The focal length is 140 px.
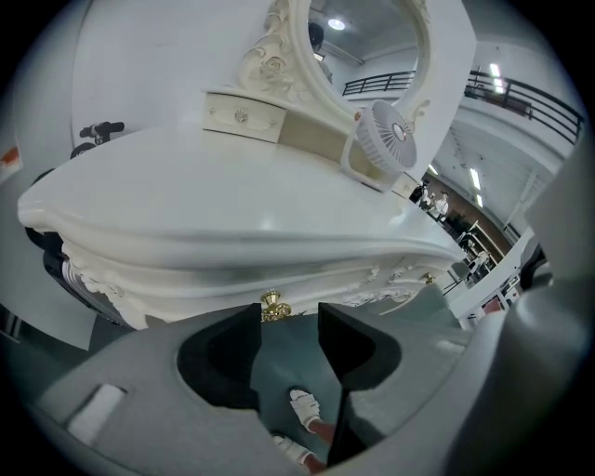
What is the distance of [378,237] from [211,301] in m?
0.154

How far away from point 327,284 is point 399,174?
0.255 meters

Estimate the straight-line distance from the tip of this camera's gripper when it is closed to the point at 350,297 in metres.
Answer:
0.179

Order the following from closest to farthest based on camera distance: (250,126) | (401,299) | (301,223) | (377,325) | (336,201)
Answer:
1. (377,325)
2. (301,223)
3. (336,201)
4. (250,126)
5. (401,299)

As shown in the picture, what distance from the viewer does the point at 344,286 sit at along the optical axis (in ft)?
0.651

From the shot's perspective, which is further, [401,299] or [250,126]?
[401,299]

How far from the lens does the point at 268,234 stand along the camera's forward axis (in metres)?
0.066

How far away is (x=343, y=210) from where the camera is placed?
120 mm

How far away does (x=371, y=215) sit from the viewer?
139 mm

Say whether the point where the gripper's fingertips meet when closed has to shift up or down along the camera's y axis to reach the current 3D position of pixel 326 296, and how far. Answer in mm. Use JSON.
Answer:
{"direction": "down", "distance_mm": 34}

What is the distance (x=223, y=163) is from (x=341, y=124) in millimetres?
320

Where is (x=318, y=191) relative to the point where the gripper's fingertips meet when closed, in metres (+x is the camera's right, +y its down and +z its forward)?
(0.014, -0.098, 0.025)

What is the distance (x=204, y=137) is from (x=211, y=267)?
25.0 centimetres

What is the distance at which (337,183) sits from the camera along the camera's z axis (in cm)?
18.5

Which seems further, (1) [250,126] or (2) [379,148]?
(1) [250,126]

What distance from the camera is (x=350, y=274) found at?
17.8cm

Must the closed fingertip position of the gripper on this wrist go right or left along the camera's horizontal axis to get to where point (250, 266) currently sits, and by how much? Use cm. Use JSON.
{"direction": "left", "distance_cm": 3.1}

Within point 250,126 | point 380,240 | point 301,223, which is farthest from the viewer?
point 250,126

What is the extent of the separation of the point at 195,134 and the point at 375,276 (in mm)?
399

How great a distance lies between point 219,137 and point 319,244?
271mm

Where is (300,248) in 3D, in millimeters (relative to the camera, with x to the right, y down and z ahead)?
(2, 6, 73)

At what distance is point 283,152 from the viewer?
0.238 metres

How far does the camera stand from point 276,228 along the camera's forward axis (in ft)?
0.234

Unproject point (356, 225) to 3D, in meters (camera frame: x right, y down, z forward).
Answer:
(0.048, -0.009, 0.106)

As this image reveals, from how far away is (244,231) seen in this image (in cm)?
6.2

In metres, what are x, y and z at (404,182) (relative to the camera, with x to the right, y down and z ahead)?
(0.393, -0.196, 0.417)
